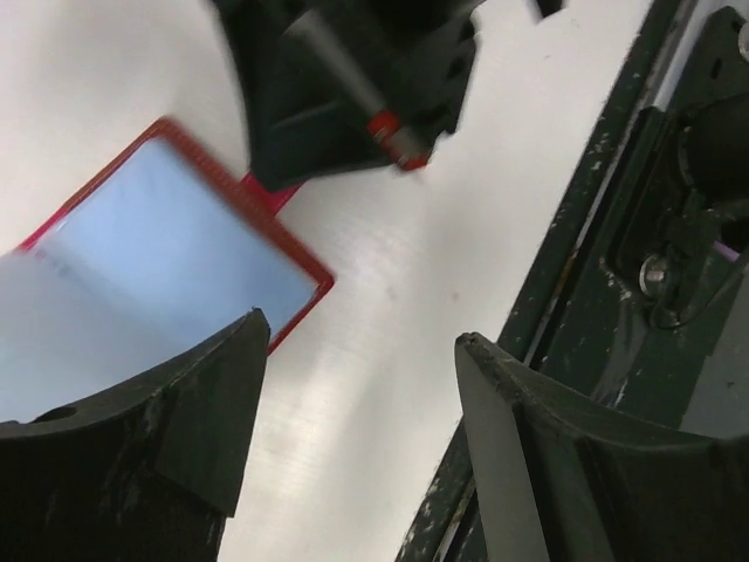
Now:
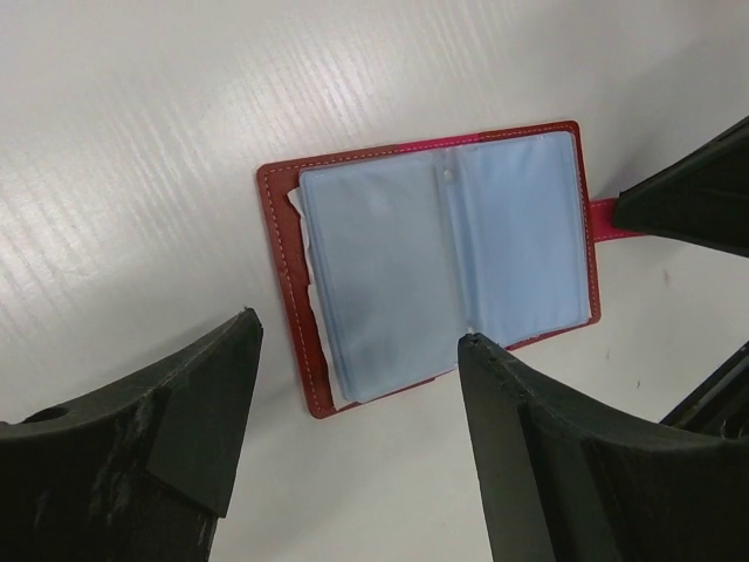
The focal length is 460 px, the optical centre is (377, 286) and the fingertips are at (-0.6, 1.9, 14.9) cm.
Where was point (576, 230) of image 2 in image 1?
[234, 222]
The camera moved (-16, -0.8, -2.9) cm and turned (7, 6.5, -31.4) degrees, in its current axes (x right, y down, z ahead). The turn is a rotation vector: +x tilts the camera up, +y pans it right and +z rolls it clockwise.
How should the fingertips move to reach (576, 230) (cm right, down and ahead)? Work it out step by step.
Match in image 1: (234, 222)
Lens distortion: small
Corrected for the turn = (234, 222) rotated by (-7, -6.5, 31.4) degrees = (222, 194)
Parallax in x = 222 - 576 = -354 px
Pixels from centre = 222 - 377 = -155 px
Depth = (focal length × move right - pixels from centre × move ahead) / parallax = (460 × (-16) - (-155) × (-2.9)) / (-354) = (-7360 - 449.5) / (-354) = -7809.5 / (-354) = 22.1 cm
Right of the camera = (x - centre x) × depth / focal length = (576 - 377) × 22.1 / 460 = 9.6 cm
Down from the camera = (y - centre y) × depth / focal length = (230 - 286) × 22.1 / 460 = -2.7 cm
Offset = (right, down, depth) - fingertips = (9.6, -2.7, 22.1) - (-0.6, 1.9, 14.9) = (10.2, -4.6, 7.2) cm
Would closing now pinch that exact spot? no
